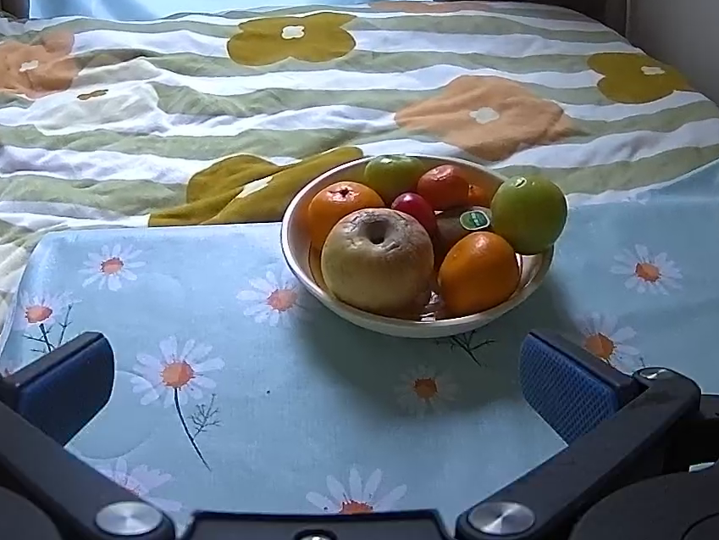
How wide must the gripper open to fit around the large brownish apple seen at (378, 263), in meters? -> 0.075 meters
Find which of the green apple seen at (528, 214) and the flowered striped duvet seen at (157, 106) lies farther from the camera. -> the flowered striped duvet
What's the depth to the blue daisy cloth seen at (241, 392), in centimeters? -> 38.8 centimeters
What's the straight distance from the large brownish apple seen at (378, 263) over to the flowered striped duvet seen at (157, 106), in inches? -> 31.9 inches
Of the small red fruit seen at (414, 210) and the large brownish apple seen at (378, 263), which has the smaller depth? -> the large brownish apple
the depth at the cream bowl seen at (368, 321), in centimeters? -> 38.9 centimeters
